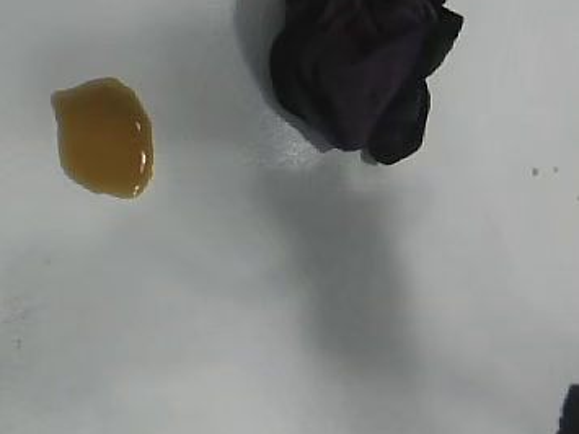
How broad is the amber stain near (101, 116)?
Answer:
around 4 cm
